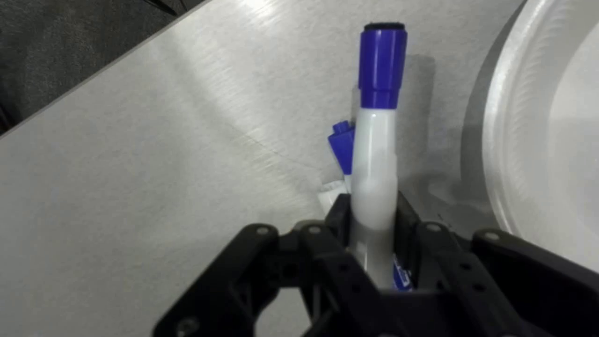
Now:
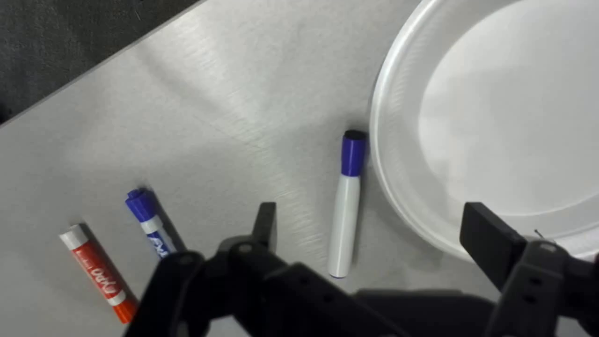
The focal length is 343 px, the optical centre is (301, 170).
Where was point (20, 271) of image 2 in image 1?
[4, 320]
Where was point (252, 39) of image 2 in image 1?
[311, 21]
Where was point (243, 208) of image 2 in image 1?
hidden
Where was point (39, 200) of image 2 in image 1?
[32, 231]
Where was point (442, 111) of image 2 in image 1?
[583, 115]
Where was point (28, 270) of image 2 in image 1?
[14, 319]
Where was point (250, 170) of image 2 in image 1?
[297, 197]
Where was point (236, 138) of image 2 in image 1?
[280, 154]
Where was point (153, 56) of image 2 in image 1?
[181, 48]
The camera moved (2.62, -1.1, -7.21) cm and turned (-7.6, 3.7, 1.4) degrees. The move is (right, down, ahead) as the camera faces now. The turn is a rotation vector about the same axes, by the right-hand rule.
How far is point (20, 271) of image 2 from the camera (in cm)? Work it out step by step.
Same point in image 1: (4, 320)
Lens distortion: small
Without the rotation = (4, 320) rotated by (7.6, -3.7, -1.4) degrees = (-17, 283)
Disparity in x = -17 − 20 = -37 px
Pixels from centre = -17 − 301 = -318 px
Depth = (focal length × move right − pixels from centre × move ahead) ÷ disparity = (343 × 2.62 − (-318) × (-7.21)) ÷ (-37) = (898.66 − 2292.78) ÷ (-37) = -1394.12 ÷ (-37) = 37.7 cm
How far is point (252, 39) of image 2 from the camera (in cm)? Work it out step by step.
Same point in image 1: (311, 21)
Lens distortion: small
Without the rotation = (311, 21) rotated by (7.6, -3.7, -1.4) degrees = (284, -37)
Disparity in y = -37 − 39 = -76 px
Pixels from centre = -37 − 170 = -207 px
Depth = (focal length × move down − pixels from centre × move ahead) ÷ disparity = (343 × (-1.1) − (-207) × (-7.21)) ÷ (-76) = (-377.3 − 1492.47) ÷ (-76) = -1869.77 ÷ (-76) = 24.6 cm
